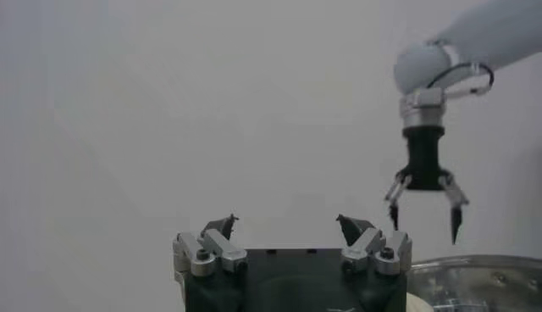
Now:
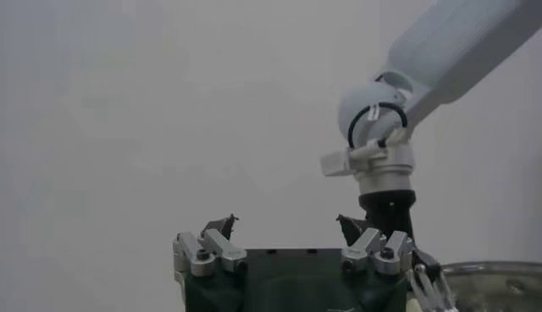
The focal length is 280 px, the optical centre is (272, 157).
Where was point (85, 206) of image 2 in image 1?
[82, 200]
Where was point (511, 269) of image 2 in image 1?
[495, 263]
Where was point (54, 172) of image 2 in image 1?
[51, 166]
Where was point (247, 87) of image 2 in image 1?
[244, 83]
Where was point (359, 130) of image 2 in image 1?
moved
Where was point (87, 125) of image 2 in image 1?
[84, 119]
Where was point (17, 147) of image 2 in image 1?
[13, 140]
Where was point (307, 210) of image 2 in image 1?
[302, 205]
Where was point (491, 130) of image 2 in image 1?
[483, 129]
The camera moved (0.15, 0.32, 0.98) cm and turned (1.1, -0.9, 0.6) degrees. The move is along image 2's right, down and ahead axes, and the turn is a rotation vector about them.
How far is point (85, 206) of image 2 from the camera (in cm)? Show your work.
Same point in image 1: (82, 200)
Lens distortion: small
Corrected for the turn = (82, 200) rotated by (-1.1, 0.9, -0.6) degrees = (88, 207)
Parallax in x = 88 - 85 = 3 px, too small to triangulate
Depth by eye ≈ 63.6 cm
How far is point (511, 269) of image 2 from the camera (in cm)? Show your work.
Same point in image 1: (495, 263)
Lens distortion: small
Corrected for the turn = (495, 263) rotated by (-1.1, 0.9, -0.6) degrees = (505, 268)
Parallax in x = 505 - 511 = -6 px, too small to triangulate
Depth by eye ≈ 38.8 cm
